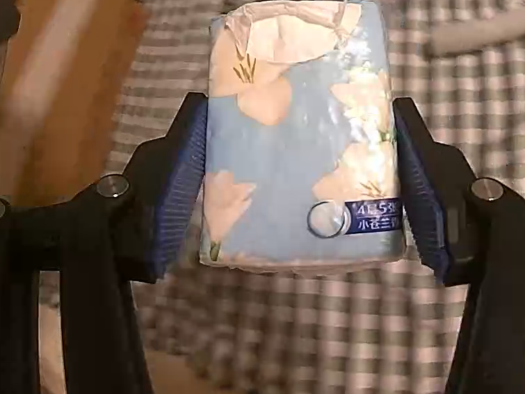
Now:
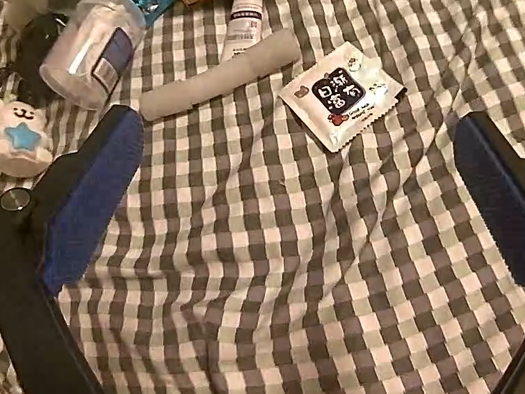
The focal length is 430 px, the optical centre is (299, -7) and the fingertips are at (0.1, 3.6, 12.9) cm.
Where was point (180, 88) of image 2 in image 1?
[474, 27]
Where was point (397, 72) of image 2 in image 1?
out of view
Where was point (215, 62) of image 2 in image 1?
[503, 6]
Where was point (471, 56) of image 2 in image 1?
out of view
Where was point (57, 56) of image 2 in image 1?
out of view
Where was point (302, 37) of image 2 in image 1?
out of view
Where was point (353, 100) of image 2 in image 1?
out of view
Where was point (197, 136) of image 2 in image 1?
[486, 78]
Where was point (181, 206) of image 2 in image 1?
[469, 147]
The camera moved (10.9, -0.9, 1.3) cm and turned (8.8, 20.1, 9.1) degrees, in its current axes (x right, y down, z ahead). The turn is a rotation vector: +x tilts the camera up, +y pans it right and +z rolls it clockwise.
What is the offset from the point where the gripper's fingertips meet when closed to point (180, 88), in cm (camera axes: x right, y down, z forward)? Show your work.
In image 1: (474, 27)
Lens distortion: too large to triangulate
Estimated depth ≈ 29.6 cm
Right of the camera ≈ -8.6 cm
Down from the camera ≈ 6.8 cm
Offset = (right, down, depth) − fingertips = (-8.6, 6.8, 29.6) − (0.1, 3.6, 12.9) = (-8.7, 3.2, 16.7) cm
Between the fingers? no
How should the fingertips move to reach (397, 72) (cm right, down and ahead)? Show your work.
In image 1: out of view, so can't triangulate
Estimated depth ≈ 27.9 cm
Right of the camera ≈ 6.5 cm
Down from the camera ≈ 5.3 cm
Offset = (right, down, depth) − fingertips = (6.5, 5.3, 27.9) − (0.1, 3.6, 12.9) = (6.4, 1.7, 15.0) cm
Between the fingers? no
